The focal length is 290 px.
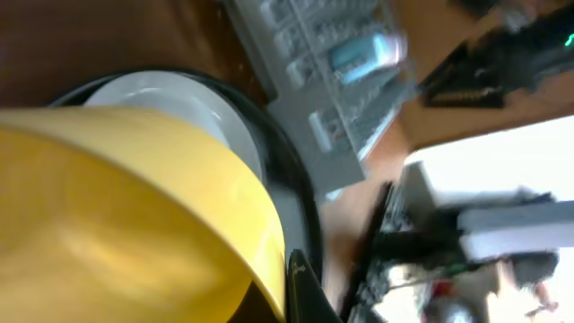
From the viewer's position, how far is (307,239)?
1.380 ft

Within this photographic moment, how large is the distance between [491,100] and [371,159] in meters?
0.38

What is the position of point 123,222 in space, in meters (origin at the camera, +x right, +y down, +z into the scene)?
(-0.072, 0.027, 0.127)

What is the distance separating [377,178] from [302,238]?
33.7cm

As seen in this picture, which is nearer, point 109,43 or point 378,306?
point 109,43

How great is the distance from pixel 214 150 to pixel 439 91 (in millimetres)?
330

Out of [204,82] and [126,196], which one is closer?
[126,196]

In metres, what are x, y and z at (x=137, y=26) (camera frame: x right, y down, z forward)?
(-0.153, -0.138, 0.294)

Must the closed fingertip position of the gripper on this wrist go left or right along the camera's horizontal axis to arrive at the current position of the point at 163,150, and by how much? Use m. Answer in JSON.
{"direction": "left", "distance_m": 0.029}

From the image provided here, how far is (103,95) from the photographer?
23.7 cm

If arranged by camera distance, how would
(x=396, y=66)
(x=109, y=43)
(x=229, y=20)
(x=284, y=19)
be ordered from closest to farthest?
(x=109, y=43) < (x=284, y=19) < (x=229, y=20) < (x=396, y=66)

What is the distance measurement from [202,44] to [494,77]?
0.33 m

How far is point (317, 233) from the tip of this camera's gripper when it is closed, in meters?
0.34

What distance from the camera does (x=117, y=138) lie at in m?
0.07

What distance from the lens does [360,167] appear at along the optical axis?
1.271 feet

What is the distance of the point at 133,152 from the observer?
0.207 feet

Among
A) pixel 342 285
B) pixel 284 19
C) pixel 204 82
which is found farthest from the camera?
pixel 342 285

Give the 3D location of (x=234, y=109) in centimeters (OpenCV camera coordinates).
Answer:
(-6.5, -6.5, 35.6)

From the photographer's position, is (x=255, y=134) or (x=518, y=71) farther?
(x=255, y=134)

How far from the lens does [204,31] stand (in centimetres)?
36.2

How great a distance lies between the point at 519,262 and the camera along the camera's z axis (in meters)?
0.45

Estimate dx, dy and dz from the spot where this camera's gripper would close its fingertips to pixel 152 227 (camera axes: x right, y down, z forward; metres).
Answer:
(-0.060, -0.004, 0.036)

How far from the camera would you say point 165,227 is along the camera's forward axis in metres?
0.13

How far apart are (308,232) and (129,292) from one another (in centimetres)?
31.7

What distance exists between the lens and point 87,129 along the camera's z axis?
0.208 feet

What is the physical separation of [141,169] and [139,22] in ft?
0.99

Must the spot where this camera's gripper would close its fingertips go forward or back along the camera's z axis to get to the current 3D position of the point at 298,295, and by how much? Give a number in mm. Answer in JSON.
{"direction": "back", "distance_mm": 31}
